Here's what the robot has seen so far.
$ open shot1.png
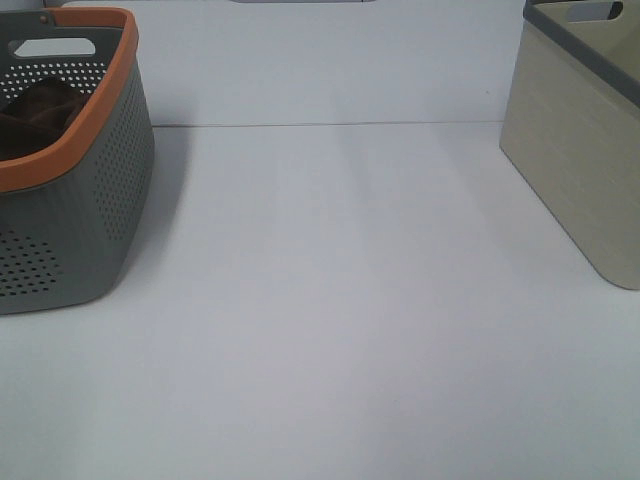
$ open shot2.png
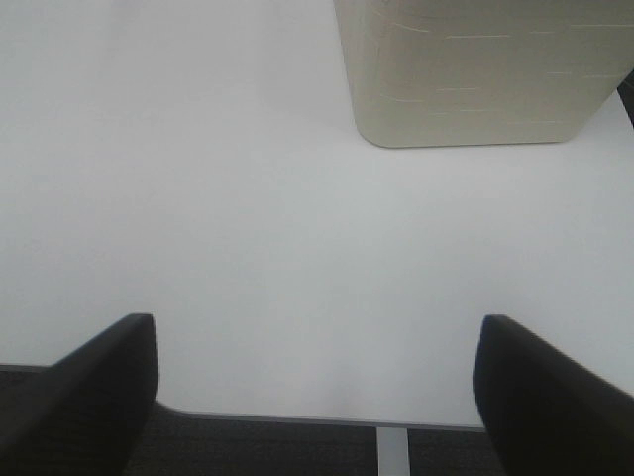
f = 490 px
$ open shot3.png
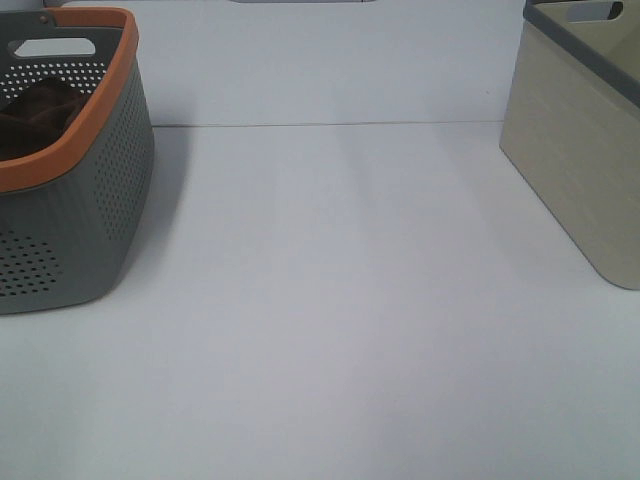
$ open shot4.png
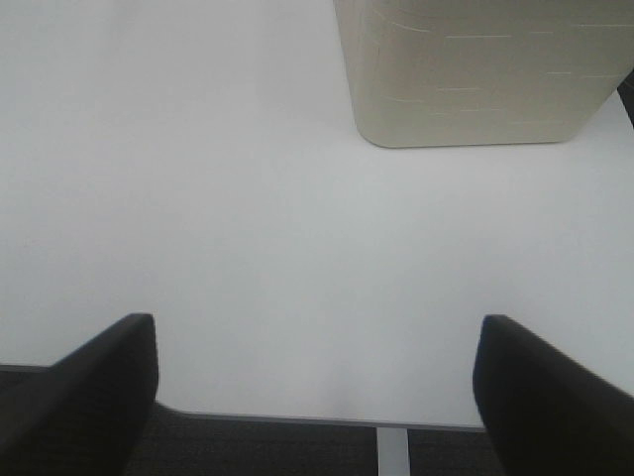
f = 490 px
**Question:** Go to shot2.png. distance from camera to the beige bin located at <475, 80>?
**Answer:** 375 mm

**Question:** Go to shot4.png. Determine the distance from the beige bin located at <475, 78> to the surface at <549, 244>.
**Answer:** 148 mm

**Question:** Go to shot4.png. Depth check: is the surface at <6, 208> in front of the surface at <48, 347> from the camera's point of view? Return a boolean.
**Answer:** False

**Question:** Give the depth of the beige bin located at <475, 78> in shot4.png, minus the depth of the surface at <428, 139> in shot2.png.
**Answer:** -70 mm

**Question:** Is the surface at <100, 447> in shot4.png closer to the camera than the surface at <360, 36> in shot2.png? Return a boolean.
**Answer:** True

